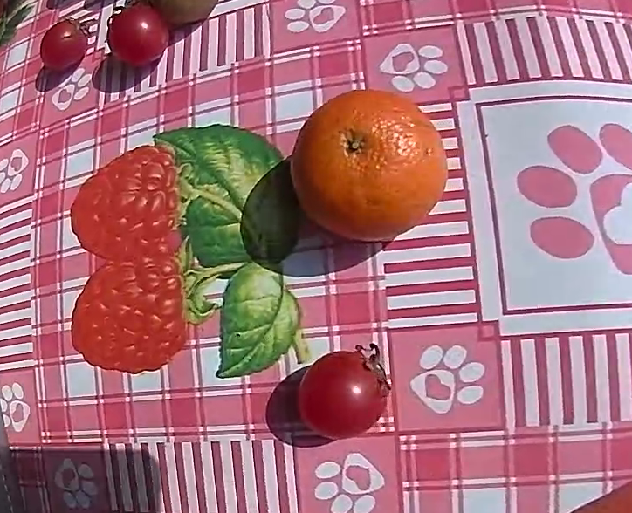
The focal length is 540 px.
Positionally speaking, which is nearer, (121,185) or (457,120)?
(457,120)

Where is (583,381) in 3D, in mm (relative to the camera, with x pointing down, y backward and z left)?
(30, -127, -71)

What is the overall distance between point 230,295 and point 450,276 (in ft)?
0.21

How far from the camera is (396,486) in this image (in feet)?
0.45

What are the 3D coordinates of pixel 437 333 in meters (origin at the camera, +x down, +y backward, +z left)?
(0.020, -0.142, -0.033)

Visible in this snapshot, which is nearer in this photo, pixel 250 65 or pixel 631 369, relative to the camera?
pixel 631 369

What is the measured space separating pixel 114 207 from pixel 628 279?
0.16m

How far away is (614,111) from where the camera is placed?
0.14 metres

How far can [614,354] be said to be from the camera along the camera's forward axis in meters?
0.13

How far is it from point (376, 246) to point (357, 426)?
5.1 cm

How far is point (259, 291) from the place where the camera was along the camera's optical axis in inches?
6.17

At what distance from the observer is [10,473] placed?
16.8 centimetres

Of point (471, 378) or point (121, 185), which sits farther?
point (121, 185)

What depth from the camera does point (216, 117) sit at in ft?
0.57

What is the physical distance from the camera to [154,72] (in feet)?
0.60

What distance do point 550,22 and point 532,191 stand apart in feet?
0.20

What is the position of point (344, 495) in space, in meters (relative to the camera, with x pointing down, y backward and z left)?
(0.066, -0.139, -0.008)

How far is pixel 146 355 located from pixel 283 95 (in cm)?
9.3

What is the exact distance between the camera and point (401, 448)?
138 mm

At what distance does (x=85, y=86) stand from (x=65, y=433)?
0.13m

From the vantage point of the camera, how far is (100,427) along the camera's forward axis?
0.16 meters

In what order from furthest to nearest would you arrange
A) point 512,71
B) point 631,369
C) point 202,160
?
point 202,160
point 512,71
point 631,369

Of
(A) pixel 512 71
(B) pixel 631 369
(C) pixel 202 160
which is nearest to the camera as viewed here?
(B) pixel 631 369
